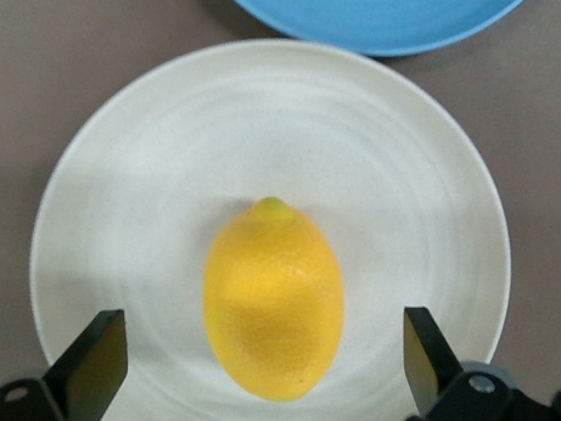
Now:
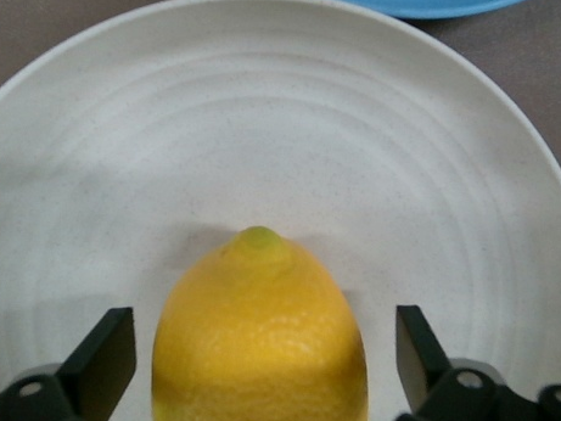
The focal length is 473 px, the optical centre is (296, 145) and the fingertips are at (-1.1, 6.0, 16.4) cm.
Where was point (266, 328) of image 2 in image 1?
[276, 257]
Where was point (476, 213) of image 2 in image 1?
[430, 192]
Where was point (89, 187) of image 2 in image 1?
[154, 172]
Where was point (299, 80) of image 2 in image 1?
[301, 97]
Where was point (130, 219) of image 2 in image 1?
[183, 194]
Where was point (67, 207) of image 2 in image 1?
[139, 186]
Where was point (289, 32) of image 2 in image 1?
[293, 65]
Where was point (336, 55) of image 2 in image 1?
[327, 79]
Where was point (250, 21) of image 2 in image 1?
[266, 59]
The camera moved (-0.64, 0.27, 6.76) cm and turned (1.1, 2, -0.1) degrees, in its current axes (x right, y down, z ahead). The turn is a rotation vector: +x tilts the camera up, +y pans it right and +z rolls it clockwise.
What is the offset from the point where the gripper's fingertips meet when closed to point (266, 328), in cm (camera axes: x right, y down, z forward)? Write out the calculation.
Same point in image 1: (276, 257)
Lens distortion: small
With the camera's turn undone = (276, 257) rotated by (-1.1, -2, 0.1) degrees = (259, 267)
Parallax in y = 267 - 328 = -61 px
Pixels from centre = 267 - 145 = 122 px
Depth = (focal length * move down - pixels from centre * move ahead) / parallax = (473 * 0.27 - 122 * 6.76) / (-61) = (127.71 - 824.72) / (-61) = -697.01 / (-61) = 11.4 cm
Right of the camera = (x - centre x) * depth / focal length = (266 - 296) * 11.4 / 473 = -0.7 cm
Down from the camera = (y - centre y) * depth / focal length = (328 - 145) * 11.4 / 473 = 4.4 cm
Offset = (right, down, depth) - fingertips = (-0.7, 4.4, 11.4) - (-1.1, 6.0, 16.4) = (0.4, -1.6, -5.0) cm
Would the fingertips close on that exact spot? no
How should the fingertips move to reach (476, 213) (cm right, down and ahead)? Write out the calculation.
Same point in image 1: (430, 192)
Lens distortion: small
With the camera's turn undone = (430, 192) rotated by (-1.1, -2, 0.1) degrees = (413, 201)
Parallax in x = 413 - 476 = -63 px
Pixels from centre = 413 - 296 = 117 px
Depth = (focal length * move right - pixels from centre * move ahead) / parallax = (473 * (-0.64) - 117 * 6.76) / (-63) = (-302.72 - 790.92) / (-63) = -1093.64 / (-63) = 17.4 cm
Right of the camera = (x - centre x) * depth / focal length = (476 - 296) * 17.4 / 473 = 6.6 cm
Down from the camera = (y - centre y) * depth / focal length = (213 - 145) * 17.4 / 473 = 2.5 cm
Offset = (right, down, depth) - fingertips = (6.6, 2.5, 17.4) - (-1.1, 6.0, 16.4) = (7.7, -3.5, 1.0) cm
Would the fingertips close on that exact spot? no
